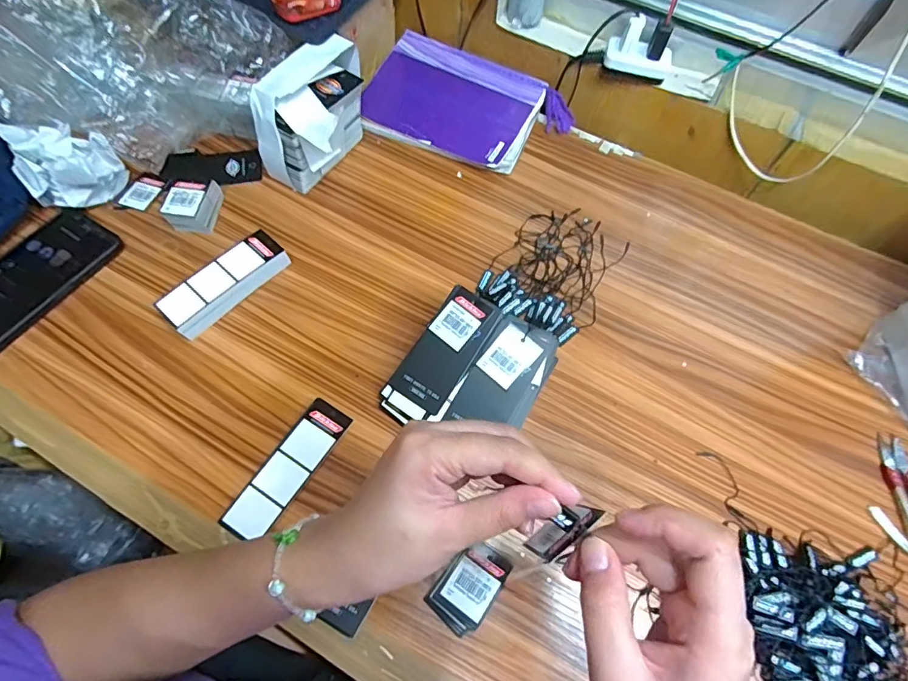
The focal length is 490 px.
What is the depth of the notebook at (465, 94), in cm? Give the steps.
Opposite edges: (373, 76), (528, 136)
Physical size: about 20.4 cm
Size in the image = sqrt((528 - 373)^2 + (136 - 76)^2) = 166 px
Depth = focal length * physical size / size in the image = 490 * 20.4 / 166 = 60.2 cm
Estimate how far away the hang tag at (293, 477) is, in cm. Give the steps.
Opposite edges: (336, 408), (234, 535)
Physical size: about 13.1 cm
Size in the image = sqrt((336 - 234)^2 + (535 - 408)^2) = 163 px
Depth = focal length * physical size / size in the image = 490 * 13.1 / 163 = 39.4 cm
